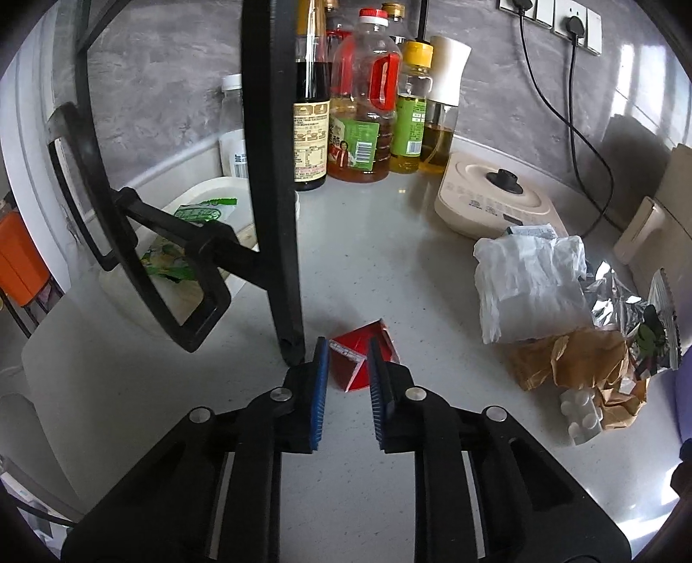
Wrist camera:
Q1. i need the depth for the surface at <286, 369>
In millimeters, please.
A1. Roughly 140 mm from the viewpoint.

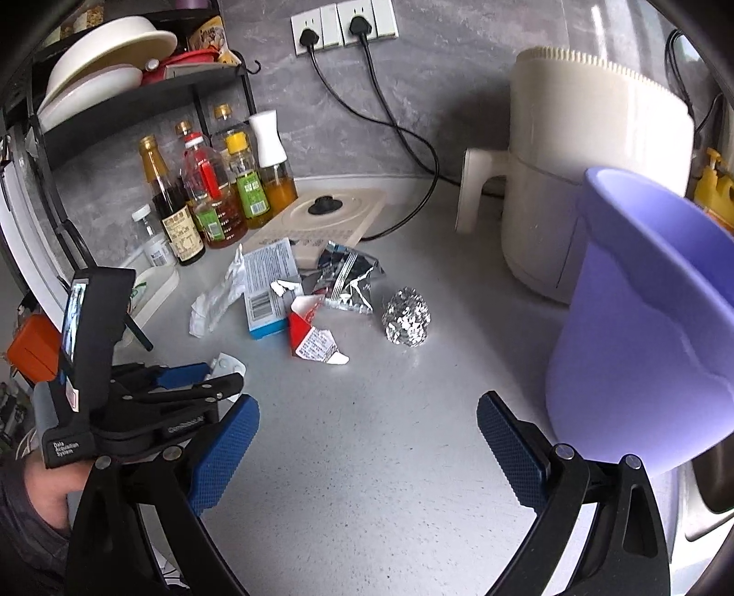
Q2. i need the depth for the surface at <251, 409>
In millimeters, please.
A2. Roughly 99 mm from the viewpoint.

